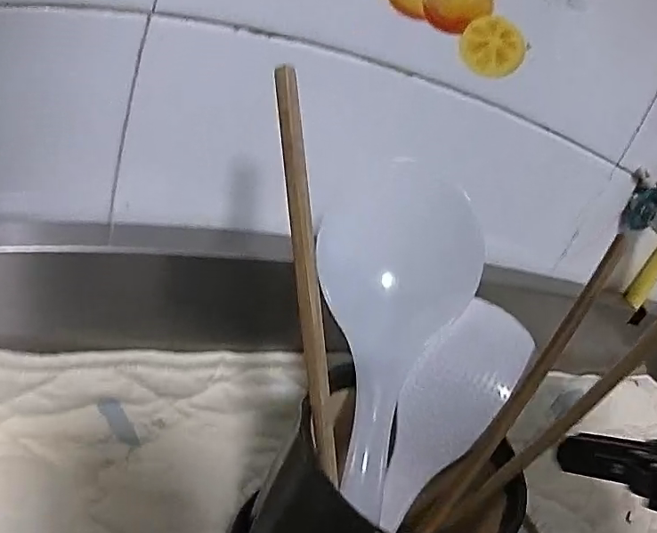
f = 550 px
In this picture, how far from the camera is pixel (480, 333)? Pixel (480, 333) appears at a camera distance of 0.25 meters.
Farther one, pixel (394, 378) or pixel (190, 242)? For pixel (394, 378) versus pixel (190, 242), the deeper object is pixel (190, 242).
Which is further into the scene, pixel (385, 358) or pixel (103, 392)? Out of pixel (385, 358) and pixel (103, 392), the one further from the camera is pixel (103, 392).
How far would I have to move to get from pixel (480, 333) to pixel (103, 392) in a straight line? The actual distance between pixel (480, 333) and pixel (103, 392) is close to 0.20 meters.
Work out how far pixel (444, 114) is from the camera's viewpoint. From the viewpoint of this photo, pixel (444, 114) is 0.30 meters away.
